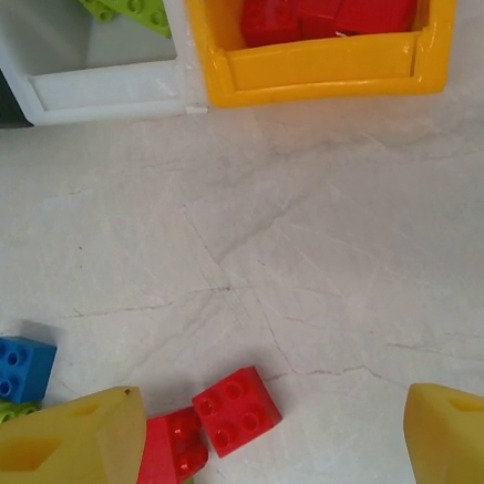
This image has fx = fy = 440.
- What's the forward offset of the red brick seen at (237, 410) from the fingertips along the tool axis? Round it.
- about 3 inches
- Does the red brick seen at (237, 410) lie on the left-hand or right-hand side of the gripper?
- left
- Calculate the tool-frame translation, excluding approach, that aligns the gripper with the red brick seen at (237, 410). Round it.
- 1 inch left, 4 inches down
